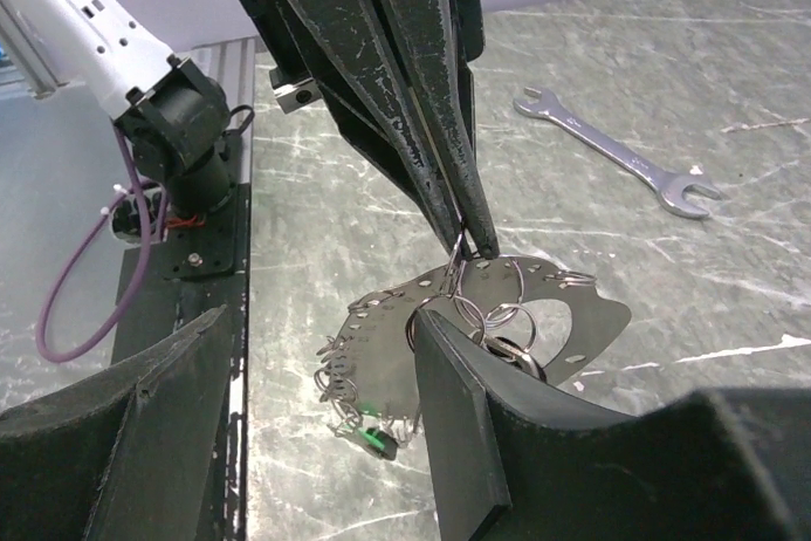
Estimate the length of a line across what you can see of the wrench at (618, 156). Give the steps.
Real size ≈ 19.5 cm
Opposite edges: (514, 99), (683, 191)
Size in the image = sqrt((683 - 514)^2 + (191 - 99)^2) = 192 px
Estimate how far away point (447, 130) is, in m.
0.134
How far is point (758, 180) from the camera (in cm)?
46.3
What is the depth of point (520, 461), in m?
0.062
